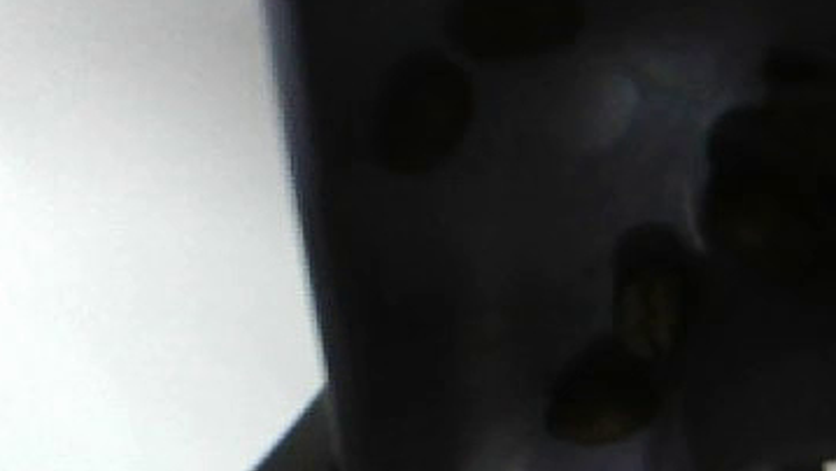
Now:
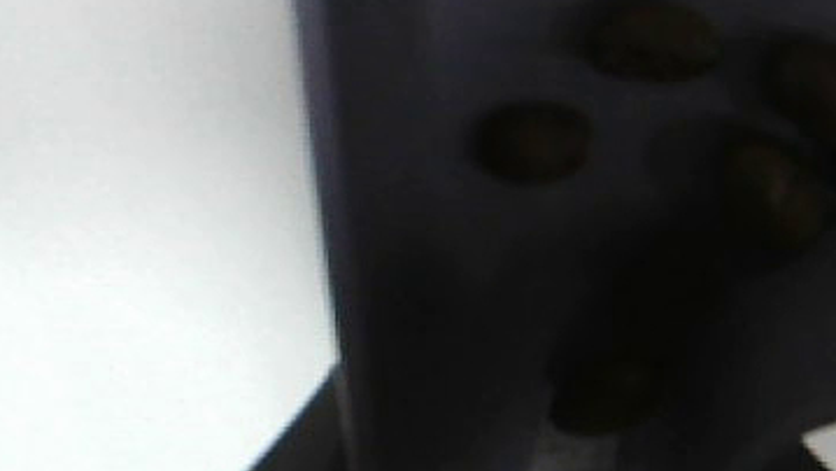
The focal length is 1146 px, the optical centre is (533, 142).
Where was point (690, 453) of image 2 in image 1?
on the gripper
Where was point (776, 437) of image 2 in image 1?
on the gripper
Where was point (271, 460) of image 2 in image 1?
on the gripper
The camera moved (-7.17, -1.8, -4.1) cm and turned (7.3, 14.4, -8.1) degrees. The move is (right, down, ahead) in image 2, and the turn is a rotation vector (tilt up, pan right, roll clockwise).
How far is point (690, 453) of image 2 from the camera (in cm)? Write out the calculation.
Same point in image 1: it moves with the camera, so can't triangulate
Depth by eye ≈ 10.8 cm
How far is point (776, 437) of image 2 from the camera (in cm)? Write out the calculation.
Same point in image 1: it moves with the camera, so can't triangulate
Depth by eye ≈ 10.0 cm
